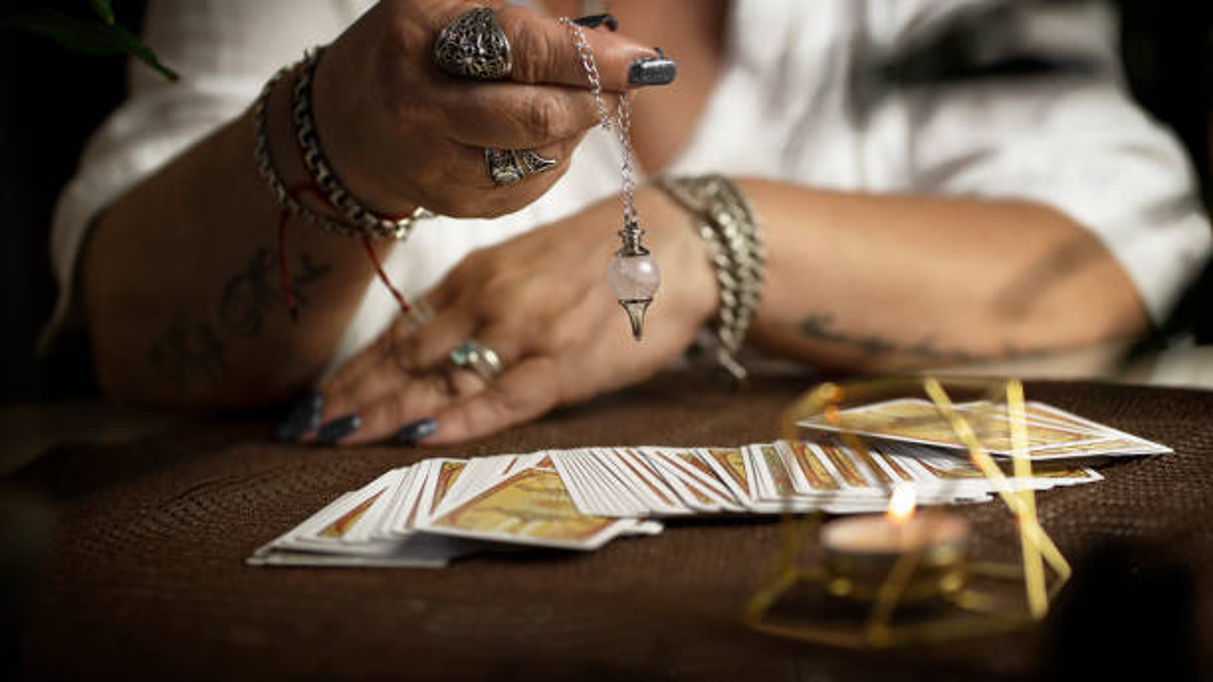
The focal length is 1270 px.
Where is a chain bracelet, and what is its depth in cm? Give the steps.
Location: (726, 256)
Edge pixels: (710, 175), (744, 379)
Size in pixels = √((744 - 710)² + (379 - 175)²) = 207 px
True size ≈ 8.3 cm
Distance from the camera = focal length · true size / size in pixels = 1270 · 8.3 / 207 = 50.9 cm
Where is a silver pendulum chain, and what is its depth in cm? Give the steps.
Location: (631, 254)
Edge pixels: (571, 20), (643, 334)
Size in pixels = √((643 - 571)² + (334 - 20)²) = 322 px
True size ≈ 9.1 cm
Distance from the camera = focal length · true size / size in pixels = 1270 · 9.1 / 322 = 35.9 cm
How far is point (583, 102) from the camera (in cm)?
34.2
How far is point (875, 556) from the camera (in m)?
0.284
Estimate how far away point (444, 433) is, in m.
0.449
